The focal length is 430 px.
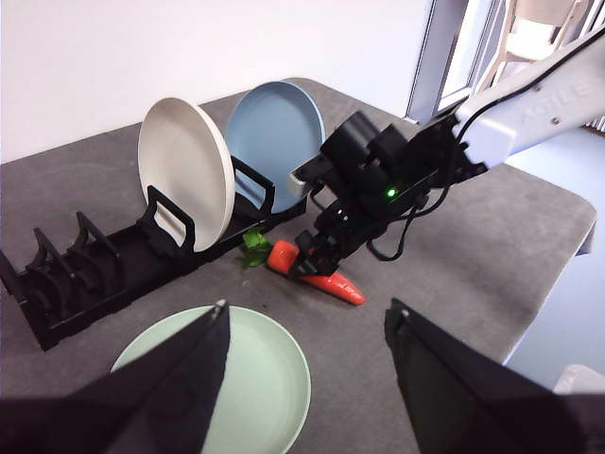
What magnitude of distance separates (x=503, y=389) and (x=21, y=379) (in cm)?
51.3

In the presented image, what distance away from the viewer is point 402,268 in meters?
0.619

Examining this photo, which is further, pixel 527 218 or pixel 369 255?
pixel 527 218

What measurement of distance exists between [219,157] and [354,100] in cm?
65.9

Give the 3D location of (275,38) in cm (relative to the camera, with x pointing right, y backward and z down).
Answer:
(-8.1, -102.8, -45.2)

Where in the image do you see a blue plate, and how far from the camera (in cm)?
(275, 124), 68.2 cm

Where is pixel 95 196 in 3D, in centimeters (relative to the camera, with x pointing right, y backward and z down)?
(-34.5, -69.6, -5.1)

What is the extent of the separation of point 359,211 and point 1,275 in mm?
388

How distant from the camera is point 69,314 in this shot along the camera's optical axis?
0.487 meters

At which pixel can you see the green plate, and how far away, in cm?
(256, 379), 46.2 cm

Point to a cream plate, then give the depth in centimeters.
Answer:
[184,170], 59.2 centimeters

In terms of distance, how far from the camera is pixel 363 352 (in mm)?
503

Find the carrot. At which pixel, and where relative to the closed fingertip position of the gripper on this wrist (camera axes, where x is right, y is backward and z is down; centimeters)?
(345, 292), offset (4.6, -41.4, 5.6)

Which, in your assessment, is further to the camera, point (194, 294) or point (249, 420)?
point (194, 294)

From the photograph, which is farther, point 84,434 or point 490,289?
point 490,289

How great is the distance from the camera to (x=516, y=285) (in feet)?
1.999

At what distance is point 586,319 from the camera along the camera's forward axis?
149.5 centimetres

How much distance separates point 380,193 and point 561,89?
0.173 m

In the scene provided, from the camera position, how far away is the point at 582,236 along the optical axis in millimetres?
711

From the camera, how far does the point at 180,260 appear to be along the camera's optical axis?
1.848 feet

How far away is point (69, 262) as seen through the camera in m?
0.560

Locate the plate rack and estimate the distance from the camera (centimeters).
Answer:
(95, 274), 54.0 centimeters
